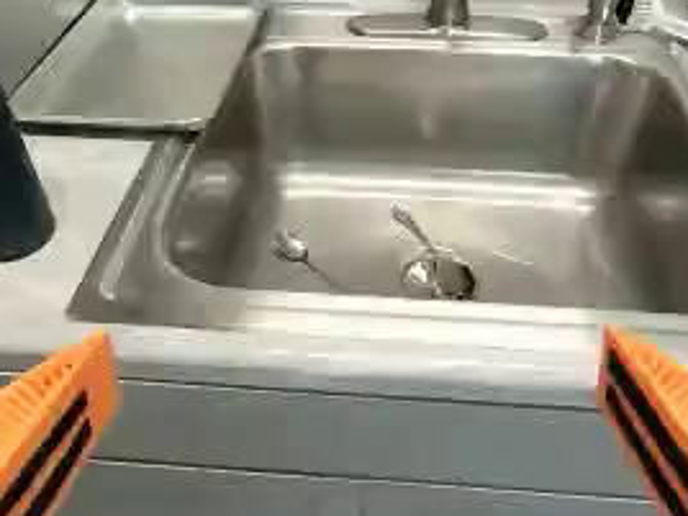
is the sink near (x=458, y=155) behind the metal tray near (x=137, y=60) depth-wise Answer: Yep
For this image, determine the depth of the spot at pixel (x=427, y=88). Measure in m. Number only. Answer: 0.745
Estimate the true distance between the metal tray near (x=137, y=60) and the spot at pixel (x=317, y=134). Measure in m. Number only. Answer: 0.241
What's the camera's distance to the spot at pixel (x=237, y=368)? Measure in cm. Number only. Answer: 45.3
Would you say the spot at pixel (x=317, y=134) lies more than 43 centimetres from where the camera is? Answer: Yep
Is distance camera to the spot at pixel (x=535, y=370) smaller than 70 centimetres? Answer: Yep
